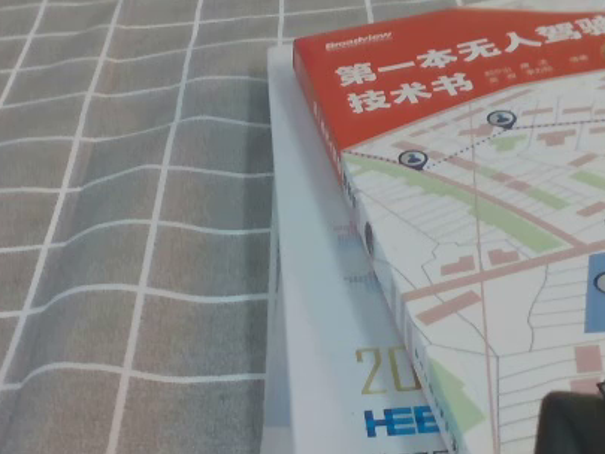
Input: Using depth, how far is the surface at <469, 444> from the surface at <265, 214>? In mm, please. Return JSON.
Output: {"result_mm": 157}
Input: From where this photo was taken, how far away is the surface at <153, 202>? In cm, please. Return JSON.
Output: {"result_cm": 38.0}
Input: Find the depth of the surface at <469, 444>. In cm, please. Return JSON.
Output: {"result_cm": 24.4}
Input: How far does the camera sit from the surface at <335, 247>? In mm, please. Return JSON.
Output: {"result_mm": 336}
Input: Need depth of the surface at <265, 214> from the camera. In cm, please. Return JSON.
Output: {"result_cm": 37.4}
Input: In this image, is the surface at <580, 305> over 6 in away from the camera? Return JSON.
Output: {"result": true}
